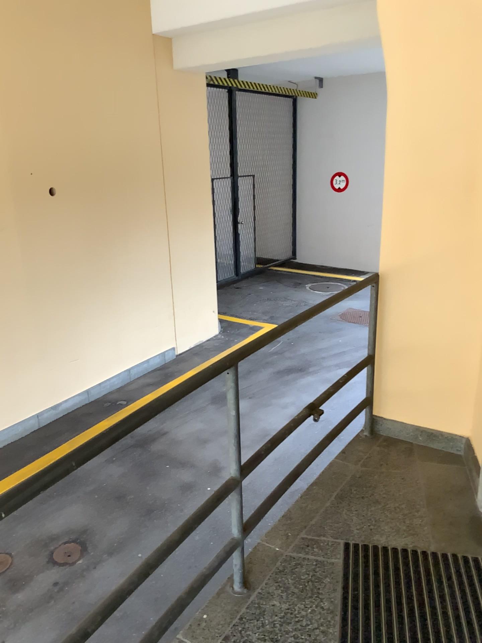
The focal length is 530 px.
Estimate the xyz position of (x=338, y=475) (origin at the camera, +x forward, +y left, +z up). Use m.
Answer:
(2.69, -0.50, -0.81)

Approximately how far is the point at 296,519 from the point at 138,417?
1.32 metres

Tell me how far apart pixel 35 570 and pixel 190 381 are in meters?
2.45

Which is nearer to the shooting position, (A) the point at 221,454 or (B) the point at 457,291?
(B) the point at 457,291

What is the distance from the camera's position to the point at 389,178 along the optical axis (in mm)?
2691

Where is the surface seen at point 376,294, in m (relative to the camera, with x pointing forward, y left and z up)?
(2.87, -0.74, 0.11)

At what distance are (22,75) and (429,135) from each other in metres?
3.56

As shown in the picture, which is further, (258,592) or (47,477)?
(258,592)

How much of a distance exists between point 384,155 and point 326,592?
1996 millimetres

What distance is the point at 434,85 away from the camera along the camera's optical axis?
2.47 metres

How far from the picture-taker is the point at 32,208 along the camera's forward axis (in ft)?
15.7

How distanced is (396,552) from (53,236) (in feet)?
13.4

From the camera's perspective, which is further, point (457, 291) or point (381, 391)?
point (381, 391)

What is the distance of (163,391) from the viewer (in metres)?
1.49

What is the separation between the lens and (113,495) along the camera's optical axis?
403 cm

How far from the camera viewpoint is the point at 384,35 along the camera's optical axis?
102 inches

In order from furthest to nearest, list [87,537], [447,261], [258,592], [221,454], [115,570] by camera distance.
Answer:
[221,454]
[87,537]
[115,570]
[447,261]
[258,592]

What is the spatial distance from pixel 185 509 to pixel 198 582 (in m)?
2.06

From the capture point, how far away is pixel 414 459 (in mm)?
2809

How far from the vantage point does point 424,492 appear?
8.27 ft

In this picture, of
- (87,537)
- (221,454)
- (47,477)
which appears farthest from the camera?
(221,454)

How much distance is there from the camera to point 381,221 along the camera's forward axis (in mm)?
2756

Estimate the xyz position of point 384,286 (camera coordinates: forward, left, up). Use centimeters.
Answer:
(284, -77, 15)
